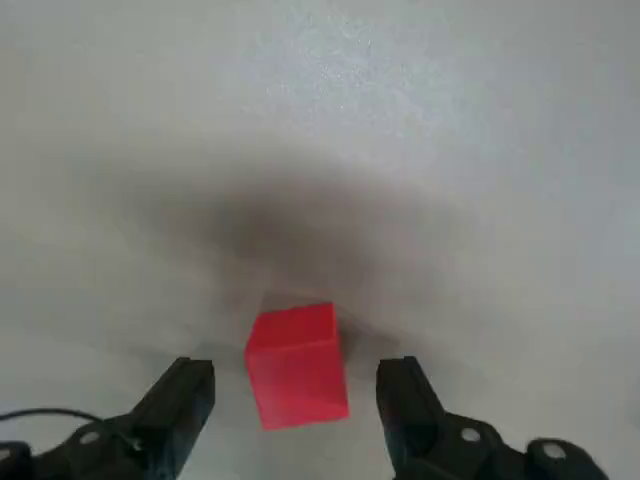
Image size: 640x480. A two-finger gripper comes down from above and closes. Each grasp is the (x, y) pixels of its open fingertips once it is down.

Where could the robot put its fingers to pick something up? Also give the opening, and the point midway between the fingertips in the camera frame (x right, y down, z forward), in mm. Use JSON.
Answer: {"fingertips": [[237, 359], [367, 340]], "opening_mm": 57, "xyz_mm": [-9, 46, 167]}

